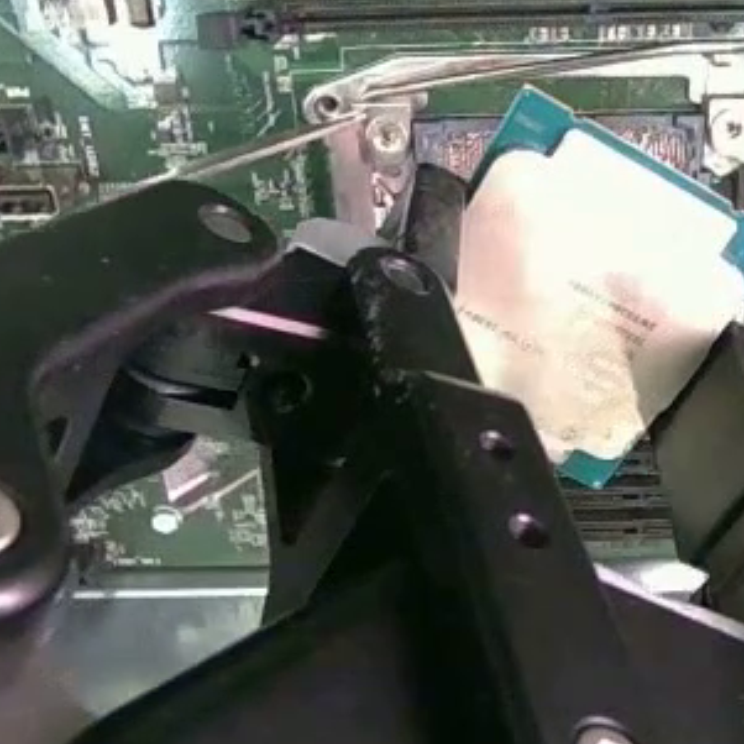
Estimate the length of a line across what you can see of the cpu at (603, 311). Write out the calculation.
True size ≈ 4.1 cm
Edge pixels: (463, 229), (697, 367)
Apparent size = sqrt((697 - 463)^2 + (367 - 229)^2) = 272 px
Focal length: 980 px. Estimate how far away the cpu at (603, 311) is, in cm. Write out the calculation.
Distance = focal length * true size / apparent size = 980 * 4.1 / 272 = 14.8 cm
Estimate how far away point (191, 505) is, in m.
0.249
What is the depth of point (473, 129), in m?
0.201
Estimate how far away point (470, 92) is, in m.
0.200
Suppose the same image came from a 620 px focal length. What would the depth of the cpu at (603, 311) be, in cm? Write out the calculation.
Distance = focal length * true size / apparent size = 620 * 4.1 / 272 = 9.3 cm
